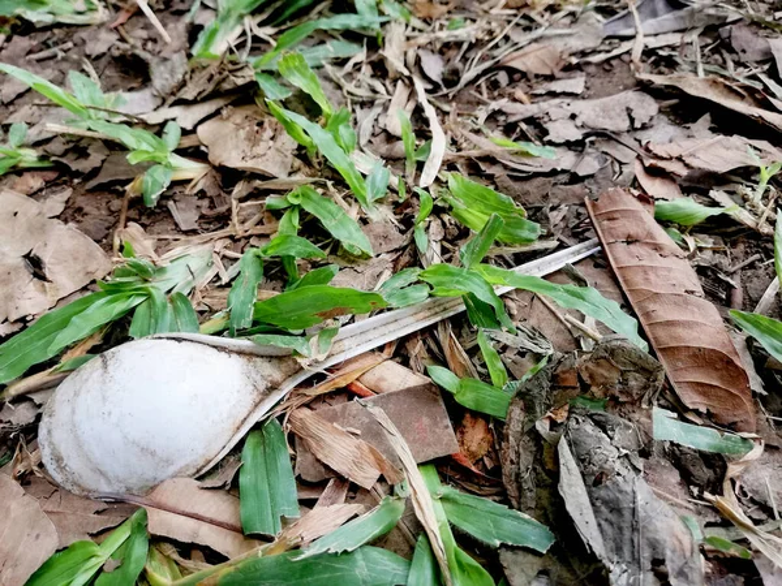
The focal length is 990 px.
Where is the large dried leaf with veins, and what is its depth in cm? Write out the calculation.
Position in the image: (673, 311)
Edges: (605, 194), (743, 429)
Apparent size = √((743 − 605)² + (429 − 194)²) = 273 px
Actual size ≈ 7.4 cm
Distance from the camera = focal length × actual size / apparent size = 990 × 7.4 / 273 = 26.8 cm
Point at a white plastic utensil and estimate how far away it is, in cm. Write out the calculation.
Position in the image: (198, 396)
Edges: (42, 455), (597, 248)
Apparent size = √((597 − 42)² + (455 − 248)²) = 592 px
Actual size ≈ 14.8 cm
Distance from the camera = focal length × actual size / apparent size = 990 × 14.8 / 592 = 24.8 cm
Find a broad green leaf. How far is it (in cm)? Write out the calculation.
Position in the image: (570, 300)
Edges: (477, 265), (648, 347)
Apparent size = √((648 − 477)² + (347 − 265)²) = 190 px
Actual size ≈ 5.2 cm
Distance from the camera = focal length × actual size / apparent size = 990 × 5.2 / 190 = 27.1 cm
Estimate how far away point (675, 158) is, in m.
0.306
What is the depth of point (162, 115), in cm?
32.7
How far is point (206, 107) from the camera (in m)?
0.330
